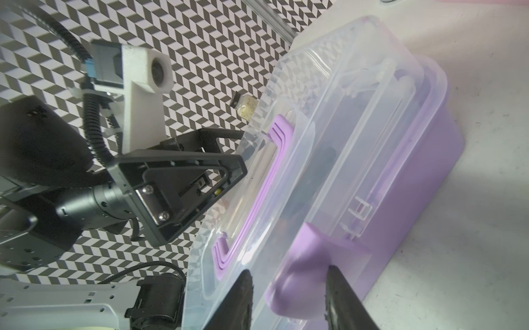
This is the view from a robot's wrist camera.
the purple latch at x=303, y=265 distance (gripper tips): 15 mm
